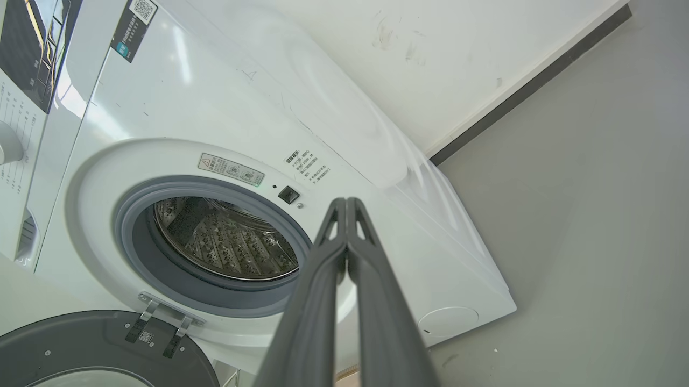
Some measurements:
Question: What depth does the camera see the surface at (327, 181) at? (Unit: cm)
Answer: 33.2 cm

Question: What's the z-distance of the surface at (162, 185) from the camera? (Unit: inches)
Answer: 14.4 in

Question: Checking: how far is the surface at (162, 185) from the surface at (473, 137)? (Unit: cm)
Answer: 93.1 cm

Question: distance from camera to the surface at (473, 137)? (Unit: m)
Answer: 0.935 m

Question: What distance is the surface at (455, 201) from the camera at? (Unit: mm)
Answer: 736 mm

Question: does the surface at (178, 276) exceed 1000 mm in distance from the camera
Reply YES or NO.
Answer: NO

